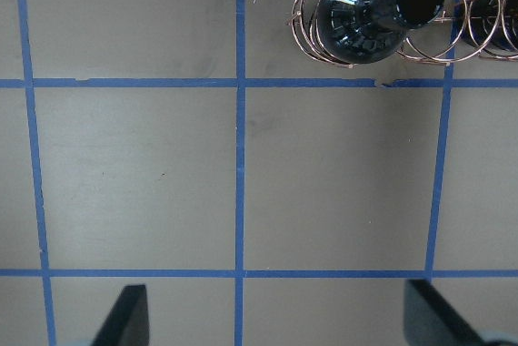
Query: The wine bottle @ <368, 12>: lateral and vertical shift needed to align the TCP?
Result: 7.0 cm right; 12.8 cm up
Query: Is the wine bottle @ <368, 12> still farther away than 8.5 cm along the line the tool tip is pointing? (yes/no)
Result: yes
